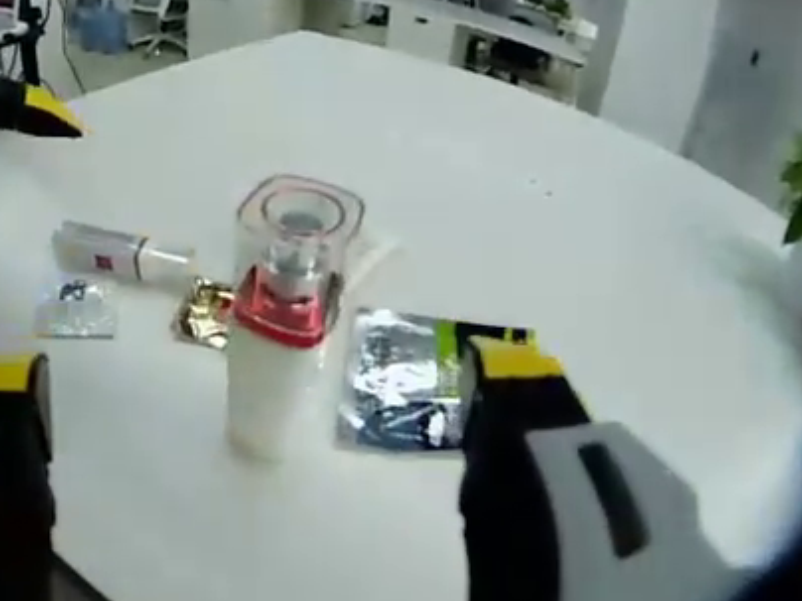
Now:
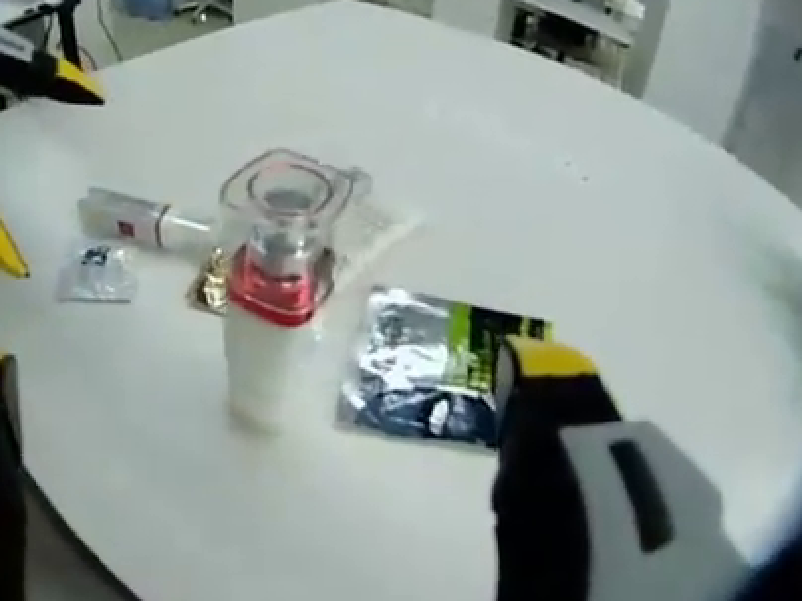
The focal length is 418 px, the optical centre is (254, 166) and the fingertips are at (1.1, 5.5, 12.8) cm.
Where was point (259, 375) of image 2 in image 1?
[264, 401]
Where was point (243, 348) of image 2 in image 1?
[247, 373]
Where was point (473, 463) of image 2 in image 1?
[456, 471]
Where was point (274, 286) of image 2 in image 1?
[285, 308]
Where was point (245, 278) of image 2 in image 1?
[254, 301]
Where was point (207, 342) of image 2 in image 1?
[198, 373]
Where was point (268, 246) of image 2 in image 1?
[282, 268]
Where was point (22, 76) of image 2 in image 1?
out of view
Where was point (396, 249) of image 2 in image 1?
[377, 272]
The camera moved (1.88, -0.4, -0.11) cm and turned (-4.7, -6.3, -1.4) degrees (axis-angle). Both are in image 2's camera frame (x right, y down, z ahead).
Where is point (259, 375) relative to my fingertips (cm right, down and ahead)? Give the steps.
Match in image 1: (264, 401)
Lens distortion: noticeable, but triangulation still works here
Without the rotation = (264, 401) rotated by (4.7, 6.3, 1.4) degrees = (304, 360)
Parallax in x = 304 - 259 = 45 px
Pixels from centre = 304 - 254 = 50 px
Depth = (focal length · move right - pixels from centre · move ahead) / parallax = (418 · 1.88 - 50 · (-0.11)) / 45 = (785.84 - (-5.5)) / 45 = 791.34 / 45 = 17.6 cm
Right of the camera ≈ 0.2 cm
Down from the camera ≈ 9.7 cm
Offset = (right, down, depth) - fingertips = (0.2, 9.7, 17.6) - (1.1, 5.5, 12.8) = (-0.9, 4.2, 4.8) cm
If I closed now, would that point be between the fingertips? no
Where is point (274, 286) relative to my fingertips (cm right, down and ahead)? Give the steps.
Match in image 1: (285, 308)
Lens distortion: small
Without the rotation = (285, 308) rotated by (4.7, 6.3, 1.4) degrees = (327, 274)
Parallax in x = 327 - 274 = 53 px
Pixels from centre = 327 - 254 = 73 px
Depth = (focal length · move right - pixels from centre · move ahead) / parallax = (418 · 1.88 - 73 · (-0.11)) / 53 = (785.84 - (-8.03)) / 53 = 793.87 / 53 = 15.0 cm
Right of the camera = (x - centre x) · depth / focal length = (274 - 254) · 15.0 / 418 = 0.7 cm
Down from the camera = (y - centre y) · depth / focal length = (286 - 166) · 15.0 / 418 = 4.3 cm
Offset = (right, down, depth) - fingertips = (0.7, 4.3, 15.0) - (1.1, 5.5, 12.8) = (-0.4, -1.2, 2.2) cm
If I closed now, would that point be between the fingertips? no
